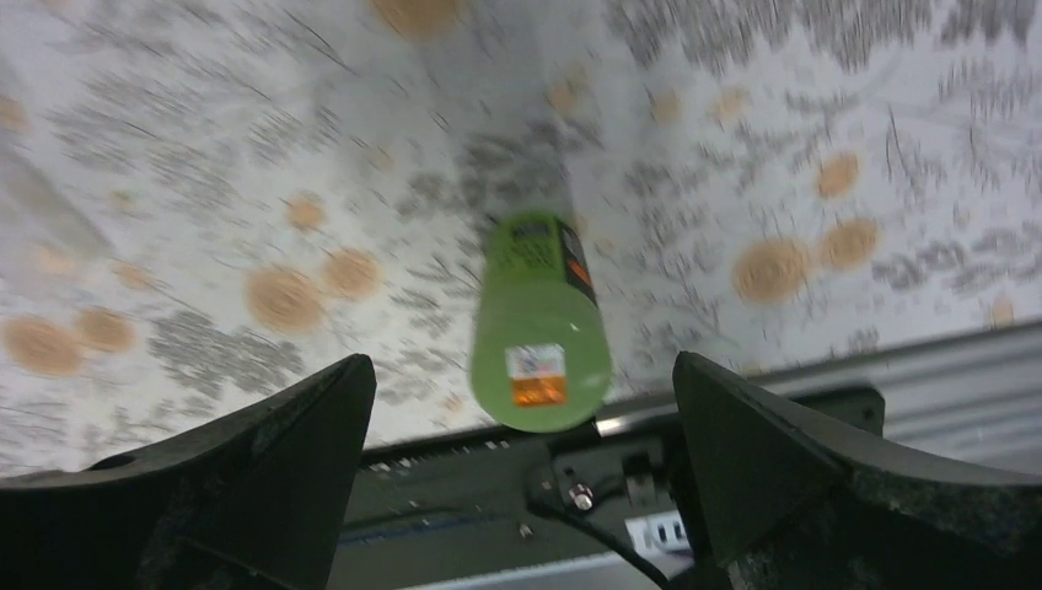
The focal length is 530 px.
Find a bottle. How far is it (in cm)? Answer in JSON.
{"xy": [541, 357], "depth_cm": 17.7}
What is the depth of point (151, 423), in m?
0.325
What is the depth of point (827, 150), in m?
0.252
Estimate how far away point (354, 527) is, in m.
0.367
